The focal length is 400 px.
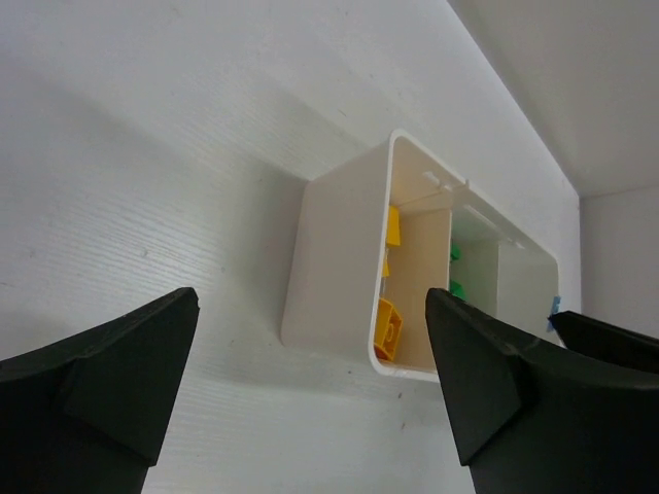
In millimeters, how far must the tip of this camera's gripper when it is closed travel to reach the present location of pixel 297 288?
123

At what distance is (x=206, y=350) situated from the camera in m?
0.236

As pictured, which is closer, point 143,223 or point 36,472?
point 36,472

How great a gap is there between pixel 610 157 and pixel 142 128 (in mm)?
835

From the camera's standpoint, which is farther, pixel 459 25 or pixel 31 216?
pixel 459 25

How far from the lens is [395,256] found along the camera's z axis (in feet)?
1.139

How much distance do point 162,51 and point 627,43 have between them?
1.978 feet

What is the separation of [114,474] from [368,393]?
25.5 cm

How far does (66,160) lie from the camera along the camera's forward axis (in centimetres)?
19.6

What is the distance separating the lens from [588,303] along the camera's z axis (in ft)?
2.684

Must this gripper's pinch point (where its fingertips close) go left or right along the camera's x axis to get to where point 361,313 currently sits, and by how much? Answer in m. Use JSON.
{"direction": "right", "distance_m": 0.022}

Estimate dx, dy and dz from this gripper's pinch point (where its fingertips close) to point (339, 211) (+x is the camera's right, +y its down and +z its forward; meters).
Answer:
(0.011, -0.042, 0.104)

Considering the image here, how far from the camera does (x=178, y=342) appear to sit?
13.1 cm

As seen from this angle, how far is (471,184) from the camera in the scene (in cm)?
29.0

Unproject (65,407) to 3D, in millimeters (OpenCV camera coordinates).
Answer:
(-50, 29, 76)

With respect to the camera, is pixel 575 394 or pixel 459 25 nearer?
pixel 575 394

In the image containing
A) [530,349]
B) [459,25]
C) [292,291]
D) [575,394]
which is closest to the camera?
[575,394]

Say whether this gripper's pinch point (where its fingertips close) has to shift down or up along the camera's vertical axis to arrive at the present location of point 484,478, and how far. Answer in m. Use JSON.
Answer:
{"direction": "down", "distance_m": 0.038}

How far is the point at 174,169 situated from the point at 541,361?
0.710ft

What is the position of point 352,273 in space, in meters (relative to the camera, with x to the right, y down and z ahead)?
(0.012, 0.011, 0.226)

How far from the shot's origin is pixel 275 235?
0.917ft

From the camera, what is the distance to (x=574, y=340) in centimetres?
31.7

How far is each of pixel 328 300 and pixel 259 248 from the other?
64 mm

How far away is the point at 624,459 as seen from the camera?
0.180ft

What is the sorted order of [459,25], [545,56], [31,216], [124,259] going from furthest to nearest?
[545,56], [459,25], [124,259], [31,216]

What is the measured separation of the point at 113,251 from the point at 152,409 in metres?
0.122

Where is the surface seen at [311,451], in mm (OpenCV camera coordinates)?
(-14, 139, 281)
